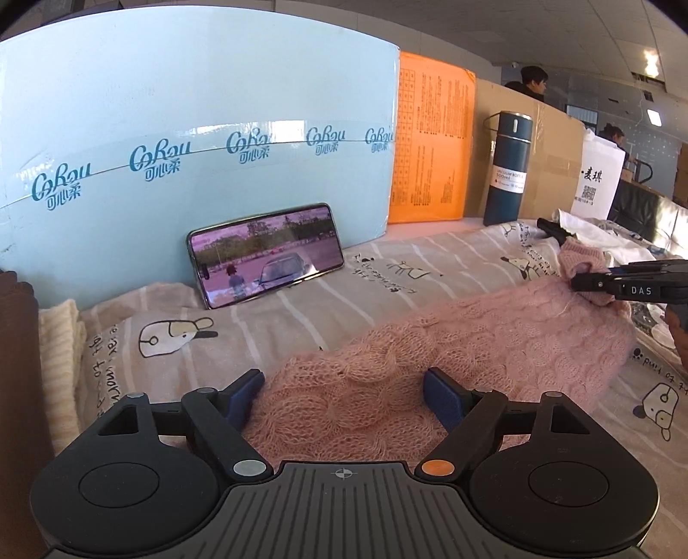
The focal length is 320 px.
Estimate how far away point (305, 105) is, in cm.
28.5
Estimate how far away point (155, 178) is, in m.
0.219
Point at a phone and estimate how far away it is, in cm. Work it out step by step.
Position in the image: (267, 254)
Endpoints: (256, 215), (275, 289)
Apparent size = √((275 - 256)² + (289 - 215)²) = 76 px
Physical size ≈ 7.5 cm
Depth = focal length · physical size / apparent size = 320 · 7.5 / 76 = 31.6 cm
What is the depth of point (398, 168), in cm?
48.1
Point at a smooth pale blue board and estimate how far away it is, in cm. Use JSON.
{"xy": [194, 108], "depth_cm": 21.4}
